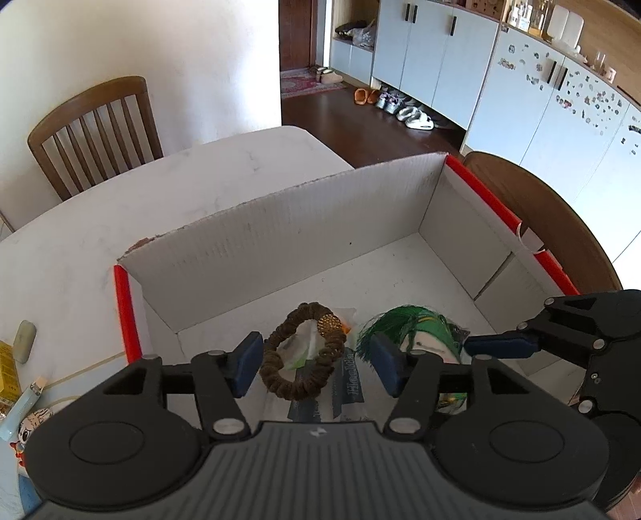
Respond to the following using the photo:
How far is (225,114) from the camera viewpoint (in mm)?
1051

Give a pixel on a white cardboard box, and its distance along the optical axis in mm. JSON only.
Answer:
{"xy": [281, 236], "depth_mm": 227}

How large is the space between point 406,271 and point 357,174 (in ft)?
0.405

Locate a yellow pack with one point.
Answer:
(6, 371)

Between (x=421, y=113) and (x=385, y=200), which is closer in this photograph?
(x=385, y=200)

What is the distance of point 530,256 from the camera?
0.629 feet

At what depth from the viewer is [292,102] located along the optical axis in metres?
2.117

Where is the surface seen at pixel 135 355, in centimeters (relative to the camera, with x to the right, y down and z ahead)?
(-9.5, 4.7, 13.1)

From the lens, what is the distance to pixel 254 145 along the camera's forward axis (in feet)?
1.373

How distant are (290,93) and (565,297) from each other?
2533 millimetres

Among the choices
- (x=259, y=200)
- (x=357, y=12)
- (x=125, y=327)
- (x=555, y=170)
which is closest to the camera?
(x=125, y=327)

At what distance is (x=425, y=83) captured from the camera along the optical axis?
170.6 centimetres

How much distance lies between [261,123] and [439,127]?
1360 mm

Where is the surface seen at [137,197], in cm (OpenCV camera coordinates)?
(-24.9, -9.6, 35.3)

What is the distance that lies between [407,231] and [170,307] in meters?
0.245

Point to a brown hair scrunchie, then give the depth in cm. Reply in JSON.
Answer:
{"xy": [305, 352], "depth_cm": 18.3}

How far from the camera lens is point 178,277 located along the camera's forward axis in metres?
0.200

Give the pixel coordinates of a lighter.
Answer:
[23, 405]

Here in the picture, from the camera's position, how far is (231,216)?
18.9 cm

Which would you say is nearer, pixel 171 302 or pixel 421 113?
pixel 171 302

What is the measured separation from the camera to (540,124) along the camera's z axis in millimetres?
1147

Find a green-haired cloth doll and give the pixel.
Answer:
(416, 332)
